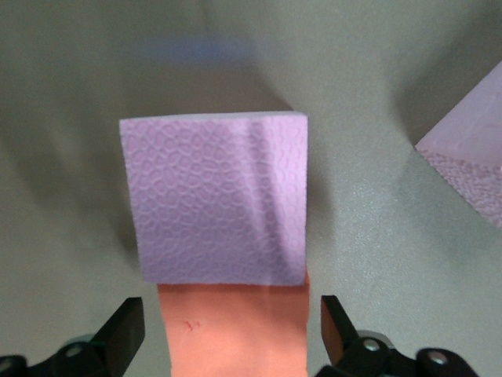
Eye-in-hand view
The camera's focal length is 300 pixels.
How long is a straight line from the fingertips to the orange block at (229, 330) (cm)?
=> 3.4
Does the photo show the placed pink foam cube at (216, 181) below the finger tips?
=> no
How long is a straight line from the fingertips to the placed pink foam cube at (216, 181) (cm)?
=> 8.7
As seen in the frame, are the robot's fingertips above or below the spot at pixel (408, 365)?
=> above
